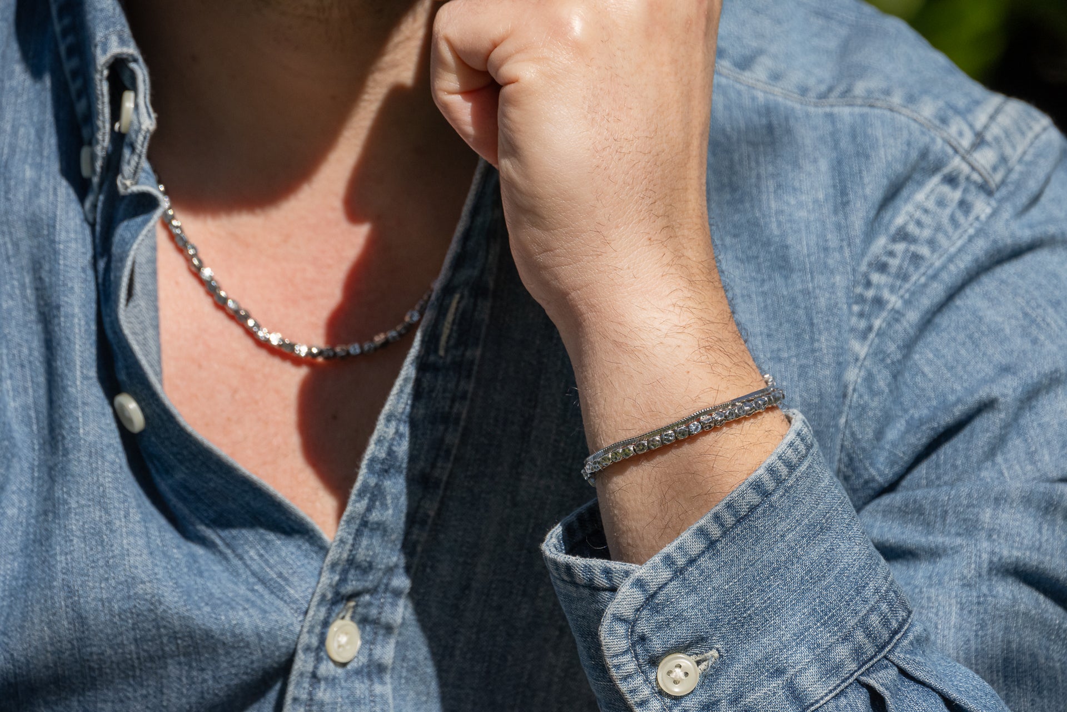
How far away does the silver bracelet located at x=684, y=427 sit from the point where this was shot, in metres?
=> Roughly 0.366 m
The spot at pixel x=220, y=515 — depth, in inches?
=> Roughly 16.1 in
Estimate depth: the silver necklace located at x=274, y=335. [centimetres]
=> Roughly 43.9 cm
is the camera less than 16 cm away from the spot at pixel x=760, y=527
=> No
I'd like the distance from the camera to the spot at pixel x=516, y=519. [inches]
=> Roughly 16.5 in
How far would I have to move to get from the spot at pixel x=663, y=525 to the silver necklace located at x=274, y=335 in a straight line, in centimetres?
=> Roughly 15.6 cm
